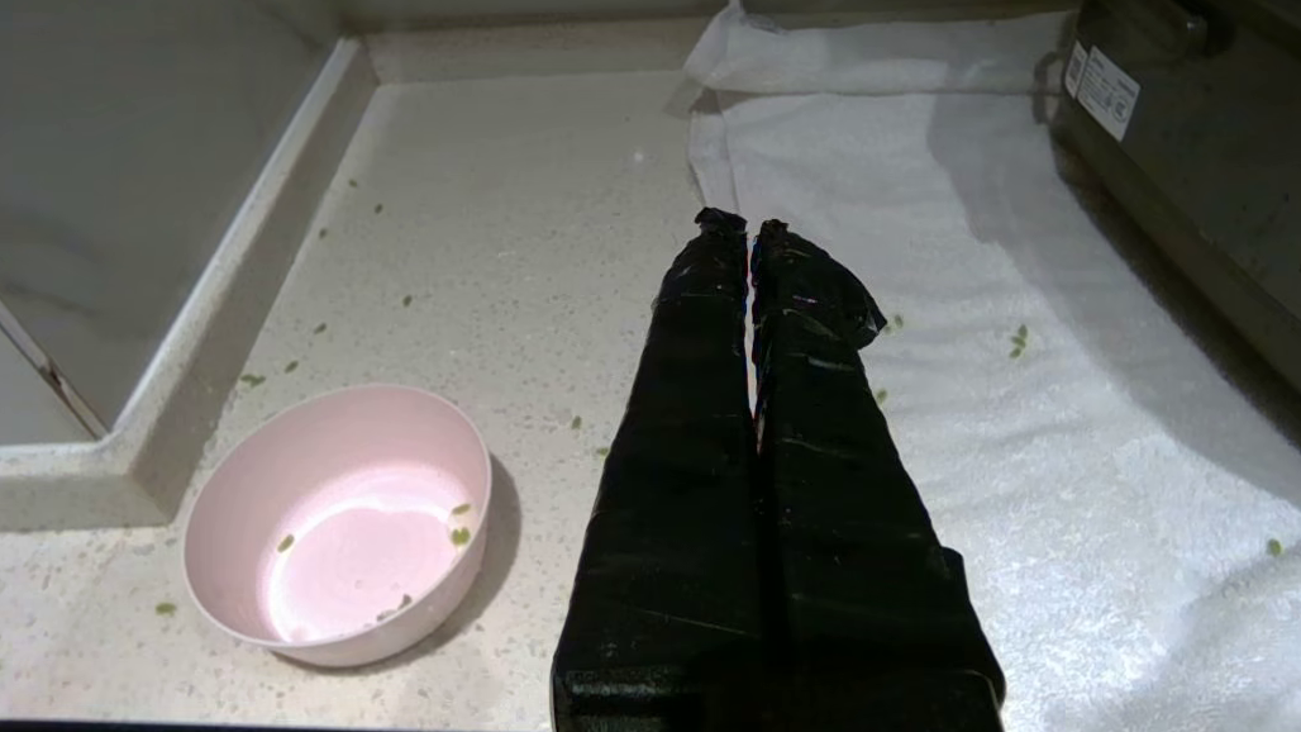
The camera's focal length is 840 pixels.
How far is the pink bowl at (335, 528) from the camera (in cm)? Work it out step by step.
Actual size ≈ 11.7 cm
Edge pixels: (318, 663), (353, 388)
Size in pixels = √((353 − 318)² + (663 − 388)²) = 277 px
Distance from the camera = focal length × actual size ÷ size in pixels = 840 × 11.7 ÷ 277 = 35.5 cm
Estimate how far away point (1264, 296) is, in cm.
35.9
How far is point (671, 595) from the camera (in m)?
0.072
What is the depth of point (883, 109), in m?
0.576
